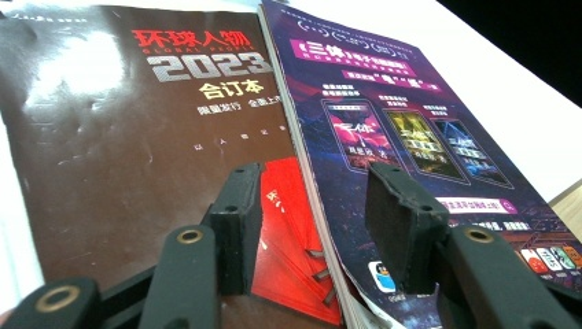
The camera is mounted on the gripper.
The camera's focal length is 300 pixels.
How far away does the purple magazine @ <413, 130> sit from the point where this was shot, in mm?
200 millimetres

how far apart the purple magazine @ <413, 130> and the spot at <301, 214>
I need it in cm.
10.8 centimetres

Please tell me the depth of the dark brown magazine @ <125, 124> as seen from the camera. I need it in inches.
5.4 inches

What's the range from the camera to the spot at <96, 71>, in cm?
15.2 centimetres

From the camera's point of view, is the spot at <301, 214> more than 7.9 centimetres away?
yep

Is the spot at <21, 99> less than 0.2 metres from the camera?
yep

